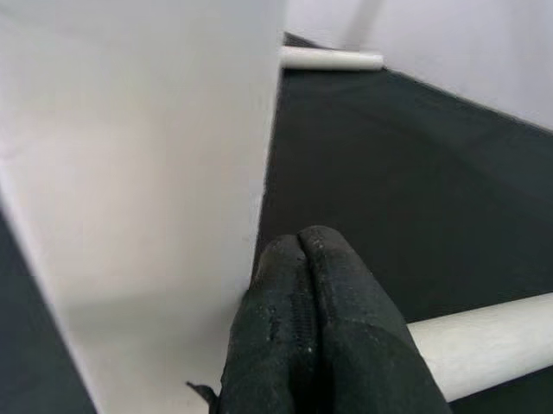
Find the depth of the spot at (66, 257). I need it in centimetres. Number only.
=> 6.3
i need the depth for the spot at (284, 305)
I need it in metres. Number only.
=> 0.062
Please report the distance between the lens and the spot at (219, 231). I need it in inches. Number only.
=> 2.7
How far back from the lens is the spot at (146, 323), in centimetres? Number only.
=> 7.4
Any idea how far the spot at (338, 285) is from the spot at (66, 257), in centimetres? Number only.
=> 4.9
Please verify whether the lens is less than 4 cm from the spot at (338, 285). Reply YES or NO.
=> NO
